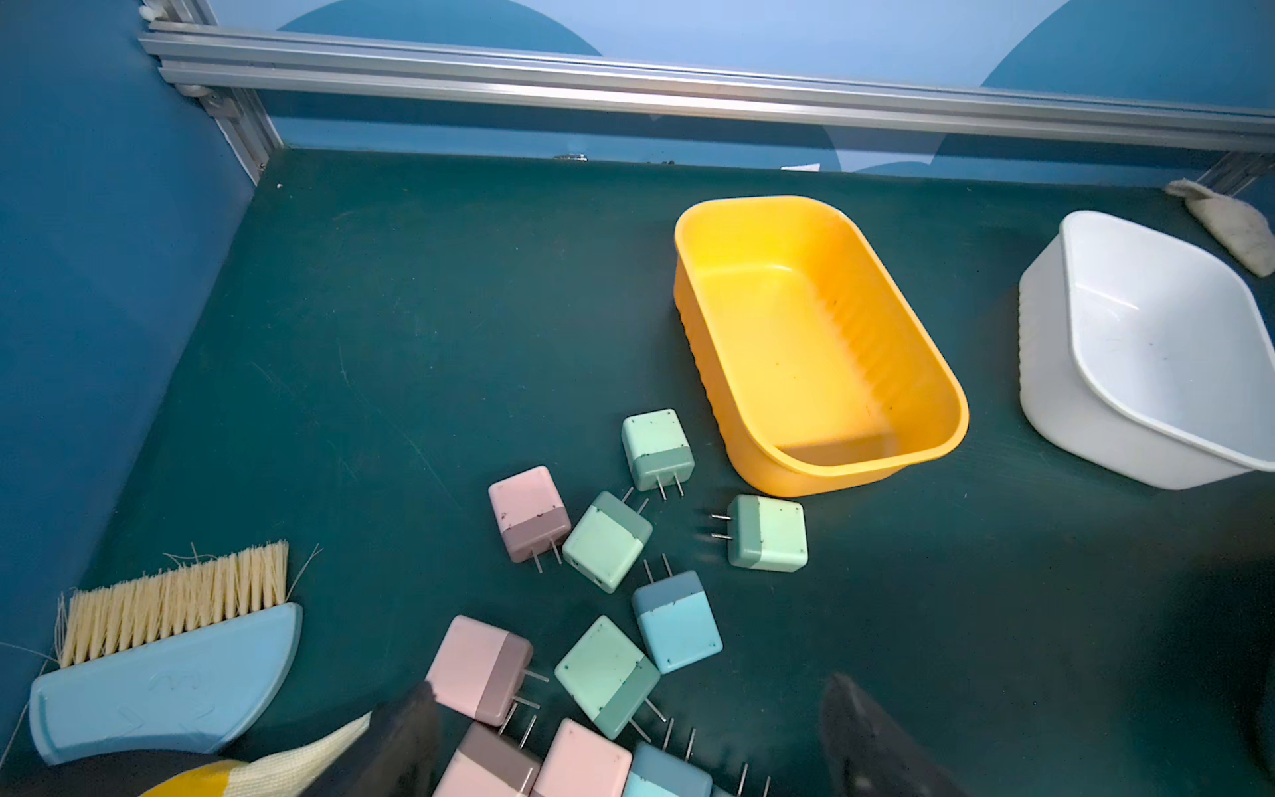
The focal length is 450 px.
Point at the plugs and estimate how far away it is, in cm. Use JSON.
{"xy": [607, 541], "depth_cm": 26.7}
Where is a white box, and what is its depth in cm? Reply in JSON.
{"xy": [1159, 345], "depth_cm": 42.1}
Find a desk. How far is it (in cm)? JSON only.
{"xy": [414, 310], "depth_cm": 35.9}
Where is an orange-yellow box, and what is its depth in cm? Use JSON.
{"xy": [813, 325], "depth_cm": 39.0}
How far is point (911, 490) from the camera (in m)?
0.330
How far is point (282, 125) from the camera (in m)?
0.449
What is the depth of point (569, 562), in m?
0.283
